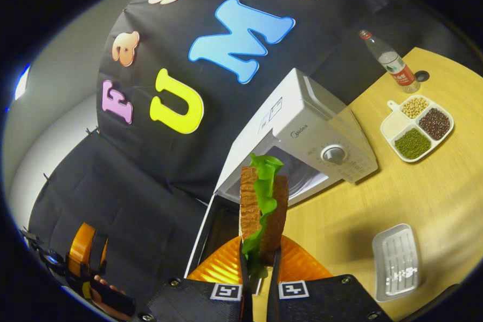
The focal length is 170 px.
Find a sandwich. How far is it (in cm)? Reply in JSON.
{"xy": [263, 185], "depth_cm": 11.2}
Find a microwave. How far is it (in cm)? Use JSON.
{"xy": [302, 129], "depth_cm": 25.9}
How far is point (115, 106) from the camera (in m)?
0.69
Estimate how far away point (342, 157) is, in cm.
29.0
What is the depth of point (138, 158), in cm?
88.9
